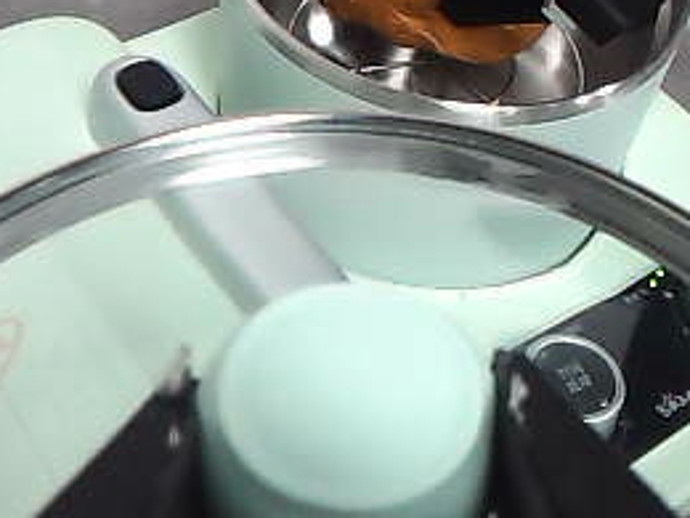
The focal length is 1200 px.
(1) Need the farther of the spot at pixel (476, 33) and the spot at pixel (72, 516) from the camera. Reply in plain English.
Solution: The spot at pixel (476, 33) is farther.
(2) Measure how far the spot at pixel (630, 436) and the spot at pixel (380, 274) are from each other. Reply in plain English.
Solution: My estimate is 94 millimeters.
(3) Answer this for the image: the spot at pixel (540, 150) closer to the camera than the spot at pixel (630, 436)?
Solution: yes
(4) How far away from the viewer does the spot at pixel (25, 136) sit? Reply in plain English.
Solution: It's roughly 396 millimeters from the lens.
(5) Find the distance between the spot at pixel (110, 224) and the spot at pixel (476, 33). Reply in plain English.
Solution: Somewhere around 140 millimeters.
(6) Report the point-to-point distance between the spot at pixel (72, 516) and the spot at pixel (540, 150). Reply in plain English.
Solution: Best guess: 116 millimeters.
(7) Estimate the camera's range to the spot at pixel (380, 274). Reply in plain English.
Solution: 406 millimeters, roughly.
(8) I'd like the distance from the camera to the spot at pixel (110, 224). Reply in plain English.
Solution: 376 millimeters or so.
